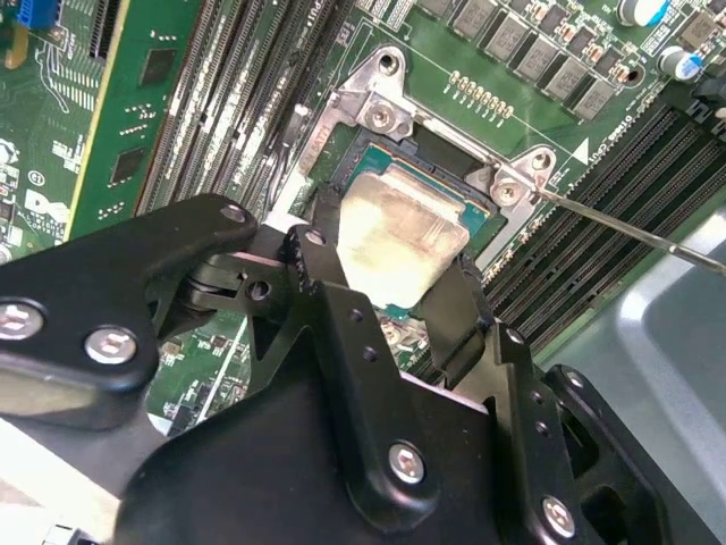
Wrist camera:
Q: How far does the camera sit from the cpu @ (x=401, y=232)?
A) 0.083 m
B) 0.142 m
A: B
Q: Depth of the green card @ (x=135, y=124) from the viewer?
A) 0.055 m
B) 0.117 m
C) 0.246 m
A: B
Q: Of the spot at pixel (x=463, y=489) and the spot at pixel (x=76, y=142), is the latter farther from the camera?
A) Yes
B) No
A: A
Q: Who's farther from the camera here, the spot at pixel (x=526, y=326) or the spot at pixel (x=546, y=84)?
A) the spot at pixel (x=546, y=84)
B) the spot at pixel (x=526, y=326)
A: B
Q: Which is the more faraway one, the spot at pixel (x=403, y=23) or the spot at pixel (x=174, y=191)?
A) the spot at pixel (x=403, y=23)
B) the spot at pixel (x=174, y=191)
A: B
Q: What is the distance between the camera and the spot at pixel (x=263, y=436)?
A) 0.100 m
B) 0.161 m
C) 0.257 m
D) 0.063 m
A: D
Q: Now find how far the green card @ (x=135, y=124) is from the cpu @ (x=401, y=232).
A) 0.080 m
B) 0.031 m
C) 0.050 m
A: A
